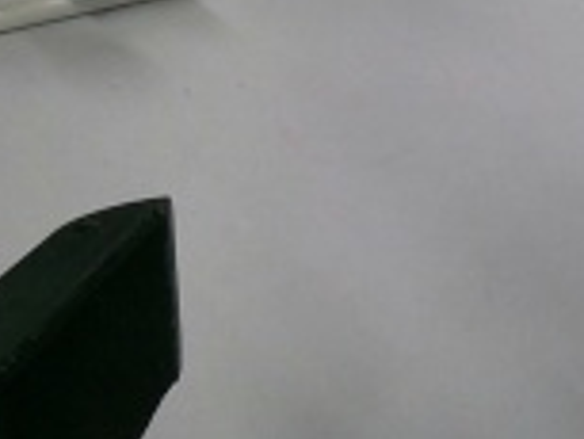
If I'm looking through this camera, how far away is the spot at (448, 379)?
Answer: about 5.5 in
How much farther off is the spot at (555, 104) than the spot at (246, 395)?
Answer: about 0.9 in
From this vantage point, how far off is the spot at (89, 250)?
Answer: about 3.2 in
